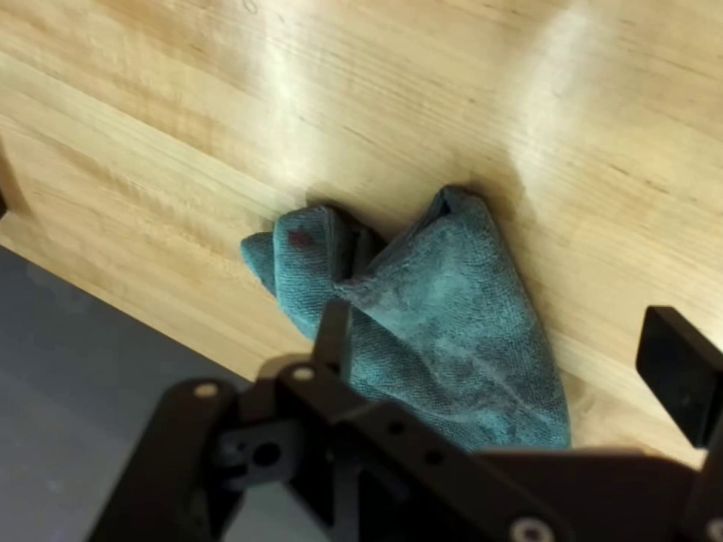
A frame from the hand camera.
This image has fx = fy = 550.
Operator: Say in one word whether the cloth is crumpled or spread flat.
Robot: Crumpled
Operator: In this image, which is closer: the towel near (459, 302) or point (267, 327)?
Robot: The towel near (459, 302)
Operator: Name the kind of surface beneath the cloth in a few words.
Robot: A light wooden surface
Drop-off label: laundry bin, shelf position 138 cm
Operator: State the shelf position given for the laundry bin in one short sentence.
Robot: The shelf position is 138 cm.
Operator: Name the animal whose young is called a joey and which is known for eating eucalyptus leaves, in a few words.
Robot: The koala
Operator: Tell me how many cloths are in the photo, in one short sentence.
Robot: There is one cloth.
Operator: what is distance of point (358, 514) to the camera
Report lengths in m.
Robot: 0.100 m
